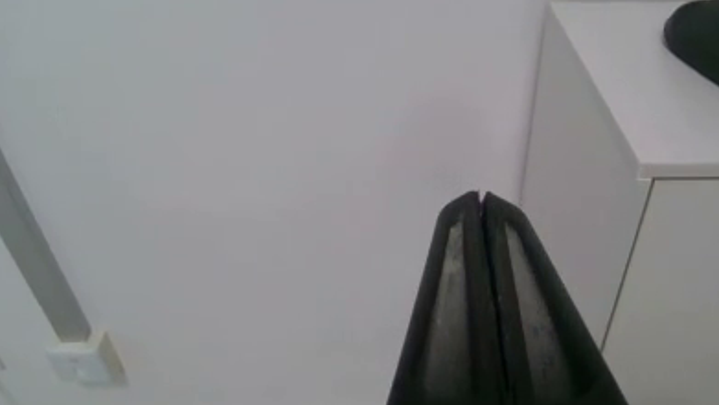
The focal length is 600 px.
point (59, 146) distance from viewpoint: 0.636 metres.
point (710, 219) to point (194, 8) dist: 0.450 metres.
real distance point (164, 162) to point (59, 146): 0.100 metres.
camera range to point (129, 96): 0.602 metres.
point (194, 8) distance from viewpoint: 0.551 metres.
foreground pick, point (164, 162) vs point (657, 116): Point (657, 116).
